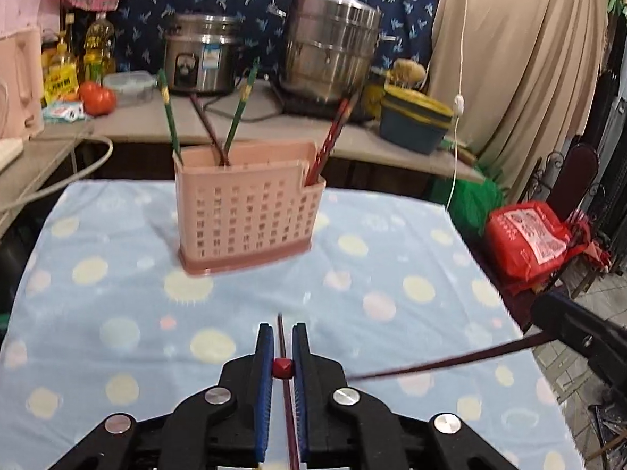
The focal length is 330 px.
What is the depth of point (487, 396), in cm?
31.4
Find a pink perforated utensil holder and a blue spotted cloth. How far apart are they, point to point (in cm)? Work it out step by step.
Pink perforated utensil holder: pixel (247, 213), depth: about 38.1 cm
Blue spotted cloth: pixel (111, 328), depth: about 32.2 cm
Difference across the image: about 19.8 cm
Depth difference = 38.1 - 32.2 = 5.9 cm
Straight-line distance = sqrt(difference across the image^2 + depth difference^2) = sqrt(19.8^2 + 5.9^2) = 20.7 cm
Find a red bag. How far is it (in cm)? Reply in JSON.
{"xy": [532, 237], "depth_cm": 90.7}
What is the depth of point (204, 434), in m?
0.066
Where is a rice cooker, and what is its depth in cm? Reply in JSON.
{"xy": [201, 54], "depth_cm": 80.6}
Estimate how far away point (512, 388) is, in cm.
32.2
